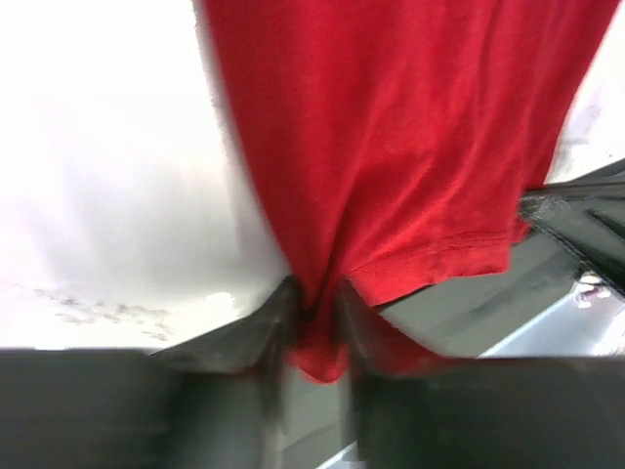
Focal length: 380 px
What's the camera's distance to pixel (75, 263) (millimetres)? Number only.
102
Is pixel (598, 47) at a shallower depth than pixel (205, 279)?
Nope.
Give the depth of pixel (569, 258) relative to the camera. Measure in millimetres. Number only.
336
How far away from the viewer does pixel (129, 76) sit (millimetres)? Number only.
88
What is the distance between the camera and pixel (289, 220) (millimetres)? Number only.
131
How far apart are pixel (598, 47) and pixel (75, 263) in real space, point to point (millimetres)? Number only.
241
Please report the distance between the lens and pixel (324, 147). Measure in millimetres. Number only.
123
